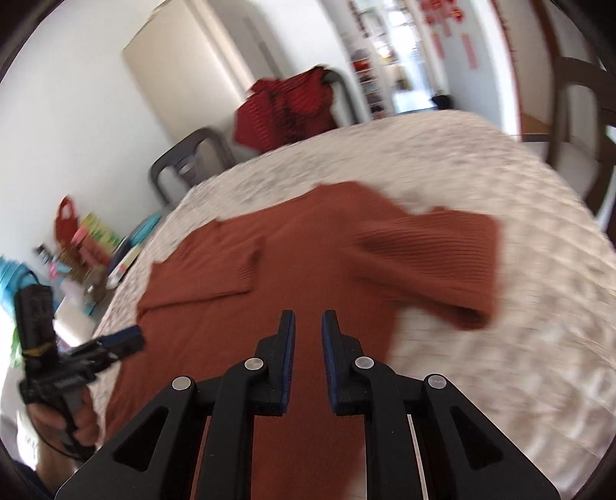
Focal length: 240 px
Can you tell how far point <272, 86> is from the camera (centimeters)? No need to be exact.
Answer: 63 cm.
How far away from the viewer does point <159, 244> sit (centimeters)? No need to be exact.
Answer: 46 cm.
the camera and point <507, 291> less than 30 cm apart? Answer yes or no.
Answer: Yes.
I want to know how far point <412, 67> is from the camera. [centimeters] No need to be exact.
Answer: 259 cm.
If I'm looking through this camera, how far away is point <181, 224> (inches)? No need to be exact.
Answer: 19 in.
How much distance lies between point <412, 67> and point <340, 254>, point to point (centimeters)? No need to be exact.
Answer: 424 cm.
